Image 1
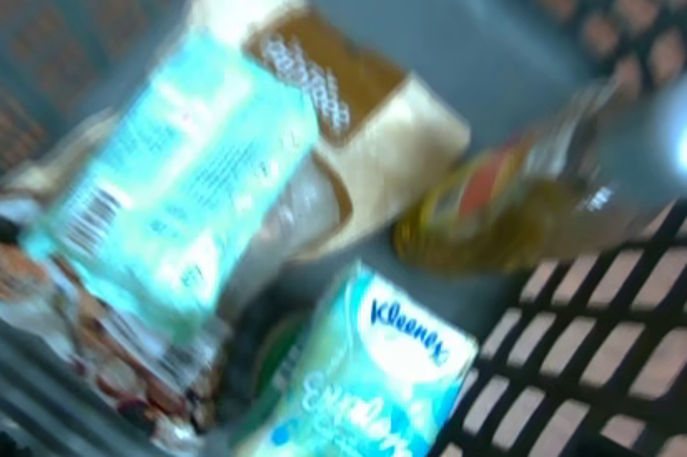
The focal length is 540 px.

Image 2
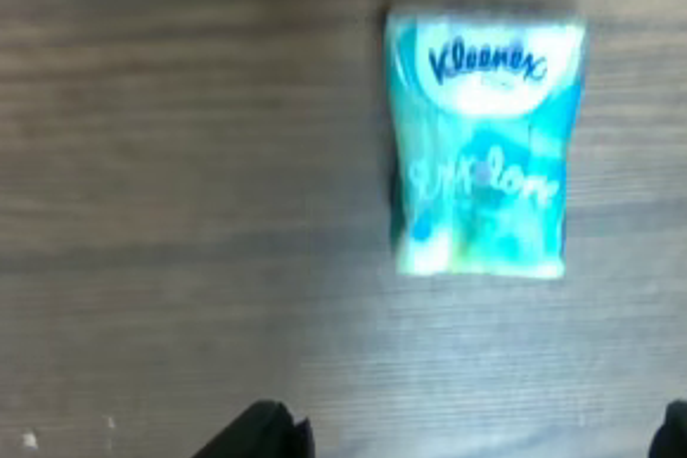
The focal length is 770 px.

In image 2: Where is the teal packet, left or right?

right

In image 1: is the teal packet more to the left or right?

left

